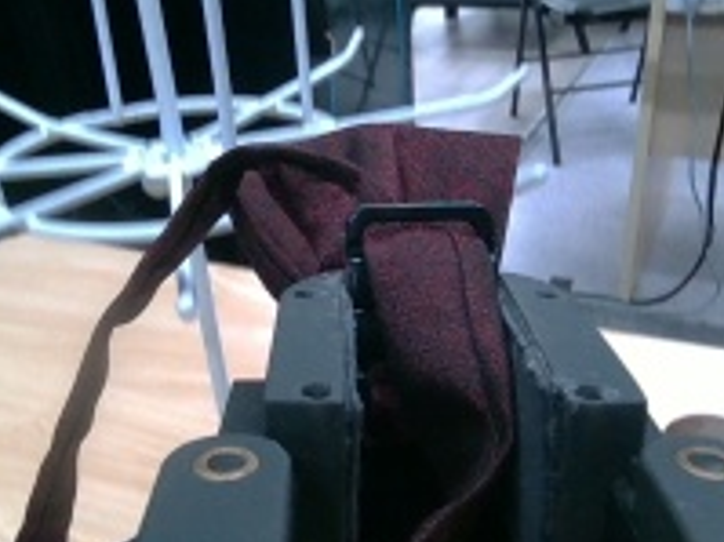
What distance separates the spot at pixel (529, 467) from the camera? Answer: About 8.4 cm
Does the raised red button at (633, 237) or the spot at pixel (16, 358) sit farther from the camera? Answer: Raised red button not found
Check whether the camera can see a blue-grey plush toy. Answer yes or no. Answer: No
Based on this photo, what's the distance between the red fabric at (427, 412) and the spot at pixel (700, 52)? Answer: About 147.8 cm
